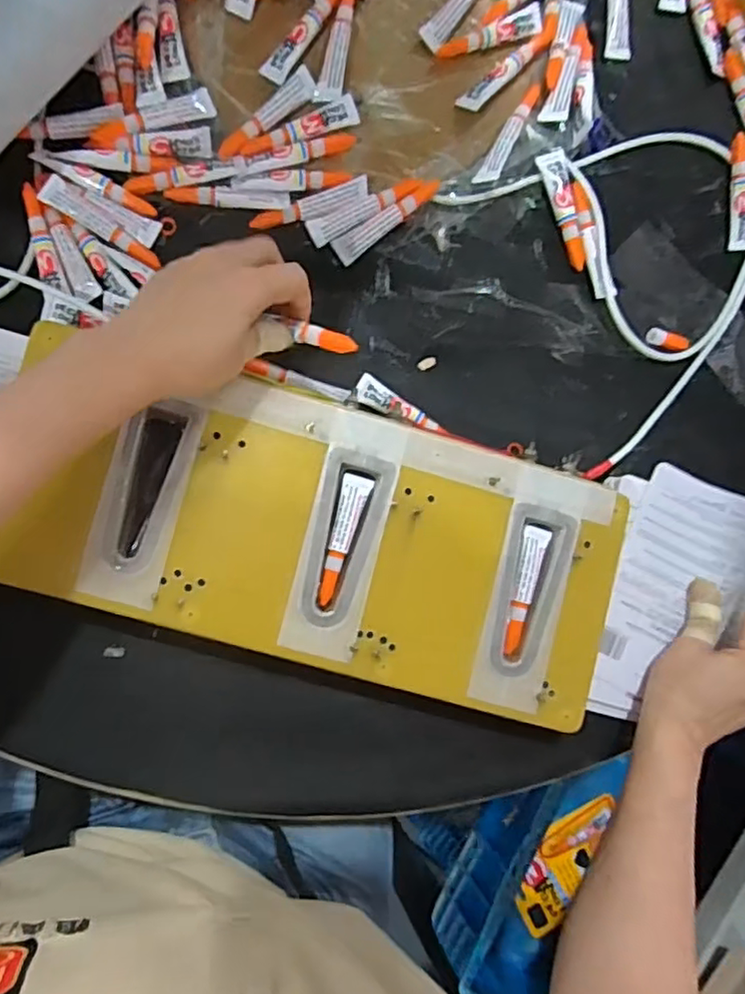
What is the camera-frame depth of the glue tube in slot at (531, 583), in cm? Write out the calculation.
Edges: (539, 522), (515, 662)
Physical span parallel to the image plane ≈ 9.7 cm
Apparent span = sqrt((539 - 515)^2 + (662 - 522)^2) = 142 px
Focal length ≈ 620 px
Distance = focal length * physical span / apparent span = 620 * 9.7 / 142 = 42.4 cm
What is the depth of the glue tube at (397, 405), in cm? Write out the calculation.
Edges: (362, 375), (446, 434)
Physical span parallel to the image plane ≈ 7.3 cm
Apparent span = sqrt((446 - 362)^2 + (434 - 375)^2) = 103 px
Distance = focal length * physical span / apparent span = 620 * 7.3 / 103 = 43.9 cm
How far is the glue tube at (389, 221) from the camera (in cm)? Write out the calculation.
Edges: (334, 254), (439, 185)
Physical span parallel to the image plane ≈ 9.2 cm
Apparent span = sqrt((439 - 334)^2 + (254 - 185)^2) = 126 px
Distance = focal length * physical span / apparent span = 620 * 9.2 / 126 = 45.3 cm
